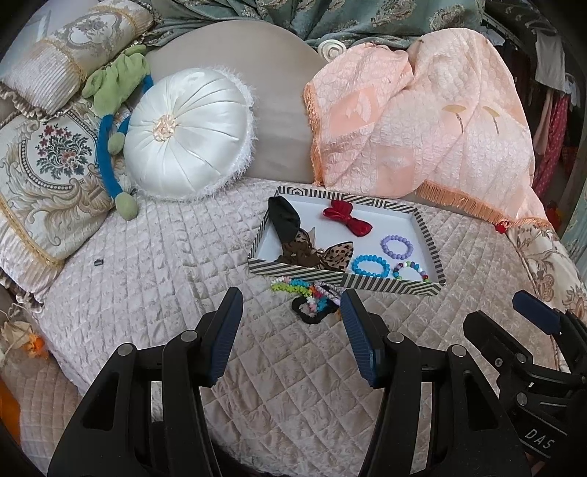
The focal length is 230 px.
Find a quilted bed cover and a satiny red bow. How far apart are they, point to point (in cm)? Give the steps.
Quilted bed cover: pixel (292, 406), depth ~ 21.0 cm
Satiny red bow: pixel (341, 209), depth ~ 46.5 cm
Offset across the image ~ 27.7 cm
Depth offset = 46.5 - 21.0 = 25.5 cm
Straight-line distance = sqrt(offset across the image**2 + depth offset**2) = sqrt(27.7**2 + 25.5**2) = 37.7 cm
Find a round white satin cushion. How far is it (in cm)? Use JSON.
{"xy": [190, 136], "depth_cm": 44.8}
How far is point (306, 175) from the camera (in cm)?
62.1
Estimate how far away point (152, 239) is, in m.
0.410
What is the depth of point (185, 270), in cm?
35.0
